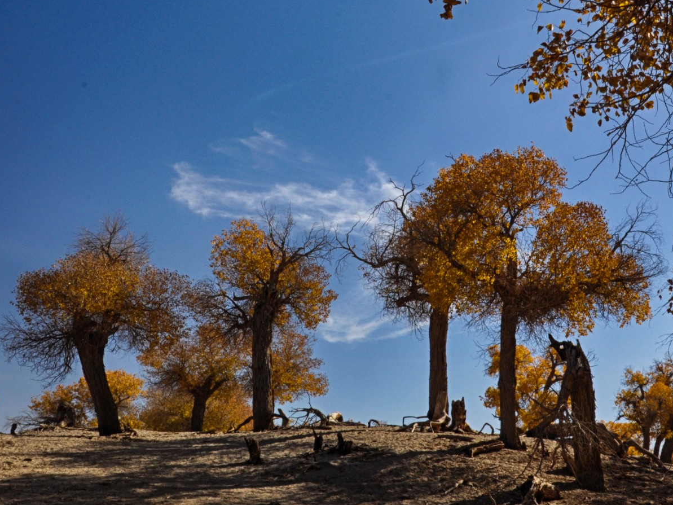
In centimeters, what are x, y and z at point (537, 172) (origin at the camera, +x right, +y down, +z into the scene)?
(590, -234, 1821)

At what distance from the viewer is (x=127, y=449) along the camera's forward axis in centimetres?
1901

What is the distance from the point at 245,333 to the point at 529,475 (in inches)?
599

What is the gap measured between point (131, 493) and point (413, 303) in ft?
45.9

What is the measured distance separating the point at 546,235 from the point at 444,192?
3281mm

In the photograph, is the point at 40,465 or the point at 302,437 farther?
the point at 302,437

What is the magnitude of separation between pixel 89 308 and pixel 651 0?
22.7 m

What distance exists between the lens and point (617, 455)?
47.9ft

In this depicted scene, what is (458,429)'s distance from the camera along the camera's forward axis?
20.6 metres

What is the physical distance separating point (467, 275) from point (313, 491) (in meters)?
7.56

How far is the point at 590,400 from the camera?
14068mm

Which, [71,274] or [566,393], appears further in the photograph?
[71,274]

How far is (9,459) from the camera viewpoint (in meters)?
15.5

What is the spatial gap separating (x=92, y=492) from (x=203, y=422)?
3629 cm

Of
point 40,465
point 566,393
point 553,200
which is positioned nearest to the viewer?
point 566,393

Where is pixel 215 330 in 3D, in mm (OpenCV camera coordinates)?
(-4856, 3173, 26229)

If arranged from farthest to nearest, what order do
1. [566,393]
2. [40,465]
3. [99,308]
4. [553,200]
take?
[99,308] > [553,200] > [40,465] > [566,393]

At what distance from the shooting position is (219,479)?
1432cm

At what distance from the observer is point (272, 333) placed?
2585 centimetres

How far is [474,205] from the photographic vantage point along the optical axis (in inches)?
715

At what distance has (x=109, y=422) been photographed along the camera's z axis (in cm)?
2424

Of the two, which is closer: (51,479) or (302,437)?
(51,479)

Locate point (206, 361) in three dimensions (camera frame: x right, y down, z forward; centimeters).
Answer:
(-715, 606, 3615)
